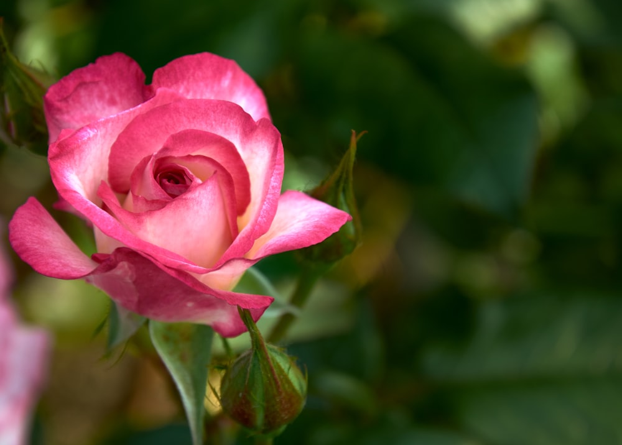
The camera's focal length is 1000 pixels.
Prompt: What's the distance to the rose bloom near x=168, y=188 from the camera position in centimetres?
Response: 22.8

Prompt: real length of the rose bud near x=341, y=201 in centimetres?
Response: 3.4

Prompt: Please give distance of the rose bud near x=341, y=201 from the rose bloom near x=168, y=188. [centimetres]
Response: 4.5

